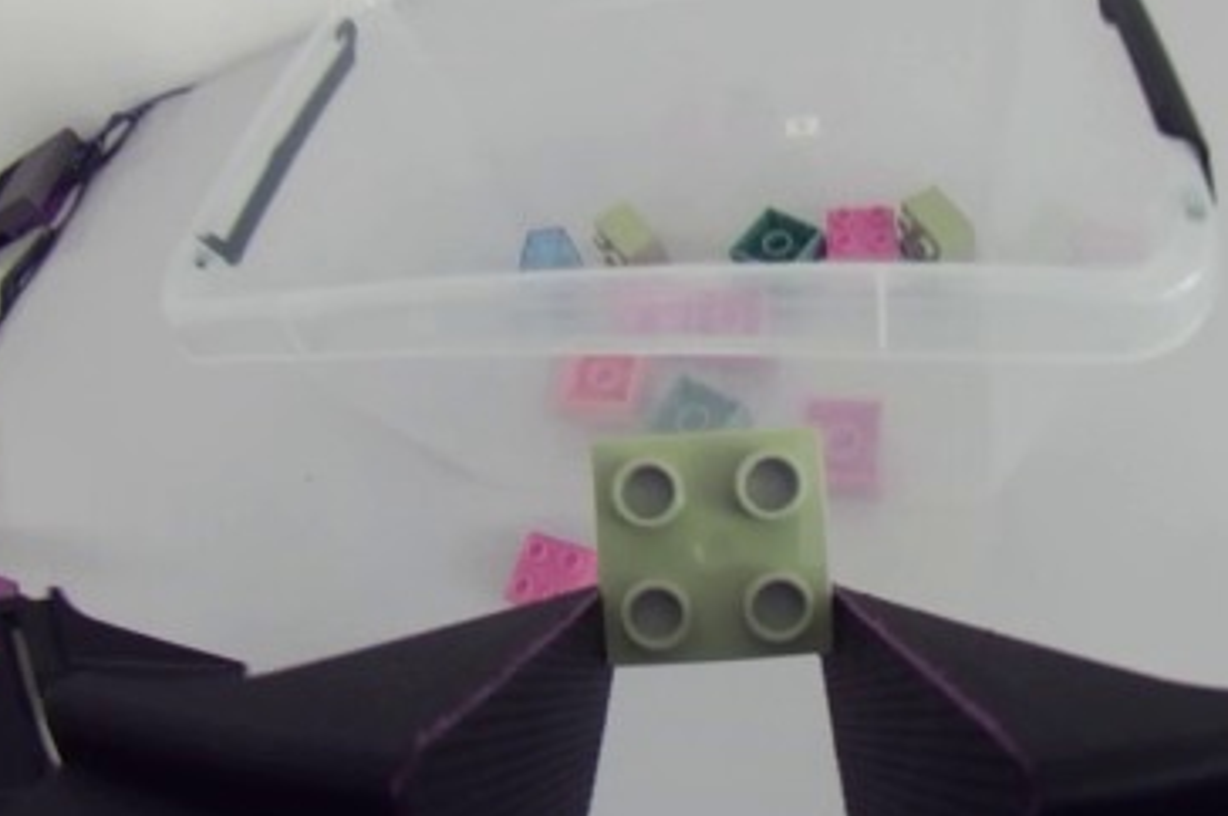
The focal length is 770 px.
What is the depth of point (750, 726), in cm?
26.8
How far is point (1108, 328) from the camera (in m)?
0.13
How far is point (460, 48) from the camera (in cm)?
29.0
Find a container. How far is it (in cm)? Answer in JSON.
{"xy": [689, 308], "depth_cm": 14.6}
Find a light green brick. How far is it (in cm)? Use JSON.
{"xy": [716, 551], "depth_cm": 9.9}
